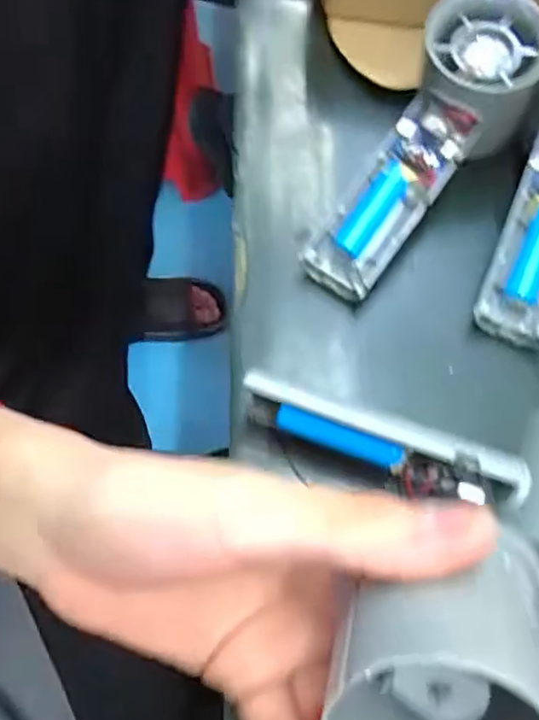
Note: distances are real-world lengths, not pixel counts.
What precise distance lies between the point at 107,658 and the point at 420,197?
0.35 metres

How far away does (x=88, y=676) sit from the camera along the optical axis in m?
0.41

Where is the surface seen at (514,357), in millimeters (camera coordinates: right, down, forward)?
(112, -1, 283)

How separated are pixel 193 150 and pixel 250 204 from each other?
84.4 centimetres

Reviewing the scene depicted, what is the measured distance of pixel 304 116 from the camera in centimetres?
34.0

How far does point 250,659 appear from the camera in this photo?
19.0 cm

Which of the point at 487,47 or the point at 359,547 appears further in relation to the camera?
the point at 487,47

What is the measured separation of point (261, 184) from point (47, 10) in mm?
197

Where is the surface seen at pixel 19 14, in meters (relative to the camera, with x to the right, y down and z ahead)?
(-0.154, -0.213, 0.394)

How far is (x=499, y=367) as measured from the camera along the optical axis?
0.944 feet

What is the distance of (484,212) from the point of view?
0.34m

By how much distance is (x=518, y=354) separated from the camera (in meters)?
0.28

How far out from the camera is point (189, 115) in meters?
1.02

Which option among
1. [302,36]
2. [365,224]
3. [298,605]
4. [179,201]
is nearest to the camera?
[298,605]

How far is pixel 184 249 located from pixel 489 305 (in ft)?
3.40

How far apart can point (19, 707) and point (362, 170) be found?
32.6 cm

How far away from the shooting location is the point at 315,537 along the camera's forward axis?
0.15m

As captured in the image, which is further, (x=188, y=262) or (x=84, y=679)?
(x=188, y=262)

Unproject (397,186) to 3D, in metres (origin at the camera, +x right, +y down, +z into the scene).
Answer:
(0.059, -0.081, 0.291)

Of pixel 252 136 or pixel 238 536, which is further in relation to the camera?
pixel 252 136

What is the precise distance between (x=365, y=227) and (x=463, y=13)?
0.11m

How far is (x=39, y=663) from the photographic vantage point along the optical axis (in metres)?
0.35

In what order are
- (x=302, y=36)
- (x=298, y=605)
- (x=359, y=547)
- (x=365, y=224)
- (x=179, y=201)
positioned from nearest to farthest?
(x=359, y=547)
(x=298, y=605)
(x=365, y=224)
(x=302, y=36)
(x=179, y=201)
